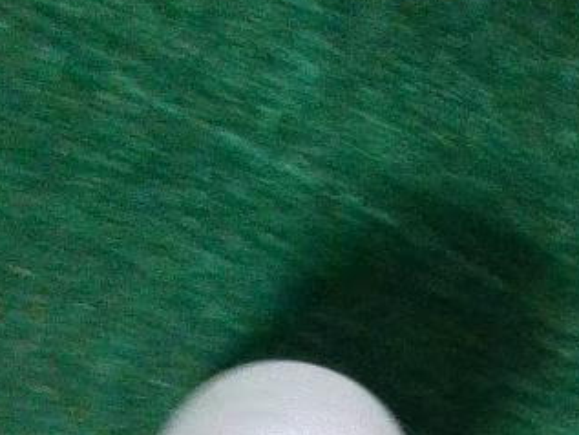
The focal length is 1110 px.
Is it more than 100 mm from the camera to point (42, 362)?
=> Yes
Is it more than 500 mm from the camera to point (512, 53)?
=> No
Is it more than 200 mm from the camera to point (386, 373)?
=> Yes
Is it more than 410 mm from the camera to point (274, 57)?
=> No
